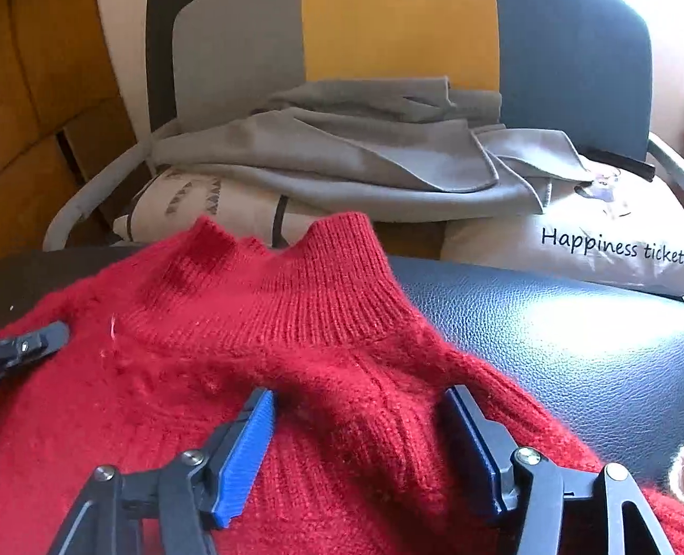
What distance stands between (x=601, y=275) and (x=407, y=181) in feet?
0.953

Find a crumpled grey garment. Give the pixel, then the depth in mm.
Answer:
[360,159], 420 mm

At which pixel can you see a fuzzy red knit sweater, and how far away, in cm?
(350, 516), 8.3 cm

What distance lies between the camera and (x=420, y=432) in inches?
3.71

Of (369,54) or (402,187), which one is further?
(369,54)

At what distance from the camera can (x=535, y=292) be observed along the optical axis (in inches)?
6.28

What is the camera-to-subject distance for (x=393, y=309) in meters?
0.138

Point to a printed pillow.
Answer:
(612,249)

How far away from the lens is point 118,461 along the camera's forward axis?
9.5cm

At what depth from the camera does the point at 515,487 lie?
59mm

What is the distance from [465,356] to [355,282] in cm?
6.3

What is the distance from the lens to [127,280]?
0.186 m

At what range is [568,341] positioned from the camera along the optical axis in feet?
0.435

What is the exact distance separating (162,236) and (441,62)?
58.3 centimetres

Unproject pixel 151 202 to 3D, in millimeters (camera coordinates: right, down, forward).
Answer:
(-349, -144, 511)

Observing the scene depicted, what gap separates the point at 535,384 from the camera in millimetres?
120

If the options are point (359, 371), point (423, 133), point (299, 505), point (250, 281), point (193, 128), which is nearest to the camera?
point (299, 505)

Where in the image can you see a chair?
(402, 18)

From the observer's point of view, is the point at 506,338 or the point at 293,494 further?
the point at 506,338

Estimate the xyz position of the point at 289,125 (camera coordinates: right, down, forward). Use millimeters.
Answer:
(-87, -251, 486)

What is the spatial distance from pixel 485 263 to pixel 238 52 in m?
0.677
